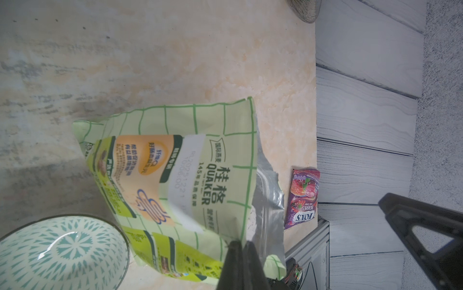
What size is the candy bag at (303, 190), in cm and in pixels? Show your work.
Actual span ≈ 14.5 cm
Edge pixels: (299, 222), (307, 169)
Apparent span = √((307 - 299)² + (222 - 169)²) = 54 px
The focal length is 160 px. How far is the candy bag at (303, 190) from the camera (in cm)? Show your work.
Depth = focal length × actual span / apparent span = 160 × 14.5 / 54 = 43.0 cm
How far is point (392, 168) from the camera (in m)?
0.458
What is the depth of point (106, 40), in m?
0.209
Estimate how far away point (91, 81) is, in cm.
20.5
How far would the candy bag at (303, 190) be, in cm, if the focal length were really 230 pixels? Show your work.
Depth = focal length × actual span / apparent span = 230 × 14.5 / 54 = 61.8 cm
